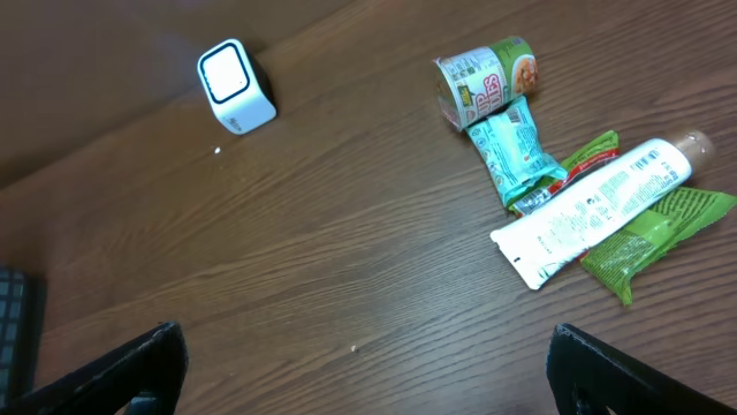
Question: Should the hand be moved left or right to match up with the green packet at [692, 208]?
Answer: right

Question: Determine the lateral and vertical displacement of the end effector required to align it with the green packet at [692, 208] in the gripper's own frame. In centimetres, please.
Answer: right 30.4, down 7.4

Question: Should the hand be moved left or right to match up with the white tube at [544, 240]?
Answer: right

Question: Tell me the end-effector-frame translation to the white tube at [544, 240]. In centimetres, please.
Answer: right 18.3, down 12.1, forward 26.6

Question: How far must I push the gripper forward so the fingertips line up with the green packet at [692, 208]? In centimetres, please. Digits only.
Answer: 24.4

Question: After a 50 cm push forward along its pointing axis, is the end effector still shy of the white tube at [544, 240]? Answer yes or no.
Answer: No.

